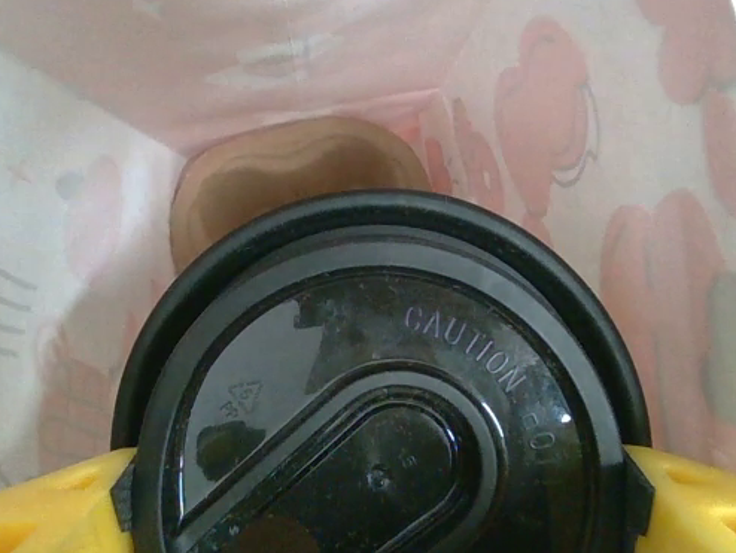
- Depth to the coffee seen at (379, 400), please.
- Approx. 8.7 centimeters.
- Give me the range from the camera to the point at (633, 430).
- Approx. 9.2 centimeters.
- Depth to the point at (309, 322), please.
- Approx. 8.9 centimeters.
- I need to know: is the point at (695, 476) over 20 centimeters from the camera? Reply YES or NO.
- NO.
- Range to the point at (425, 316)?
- Approx. 8.8 centimeters.
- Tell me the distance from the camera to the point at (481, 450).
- Approx. 8.6 centimeters.
